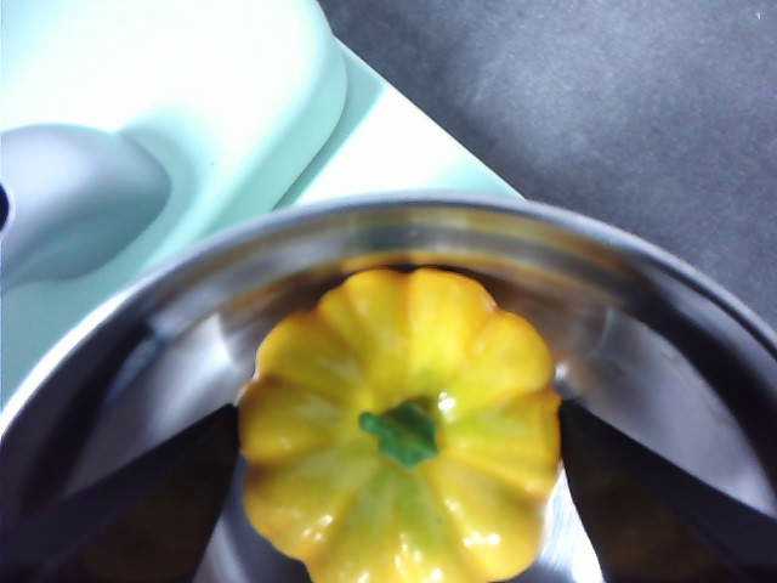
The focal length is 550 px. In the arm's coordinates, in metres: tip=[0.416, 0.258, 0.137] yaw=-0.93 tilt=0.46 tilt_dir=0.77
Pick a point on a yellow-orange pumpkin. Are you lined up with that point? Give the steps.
Yellow-orange pumpkin: at (401, 425)
Where the gripper would land: (402, 421)
Error right in the image ≈ 0.000 m
Error up in the image ≈ 0.002 m
Image right, in the arm's axes = (cos(yaw), sin(yaw)) = (cos(-0.93), sin(-0.93)) = (0.598, -0.802)
Image up, in the arm's axes = (-sin(yaw), cos(yaw)) = (0.802, 0.598)
Move = error right × image right + error up × image up = 0.000 × (0.598, -0.802) + 0.002 × (0.802, 0.598) = (0.002, 0.001) m
Goal = tip + move = (0.416, 0.258) + (0.002, 0.001) = (0.418, 0.259) m
Length of the move = √(0.002² + 0.001²) = 0.002 m
Lined up (within 0.02 m)? 0.002 < 0.02, so yes
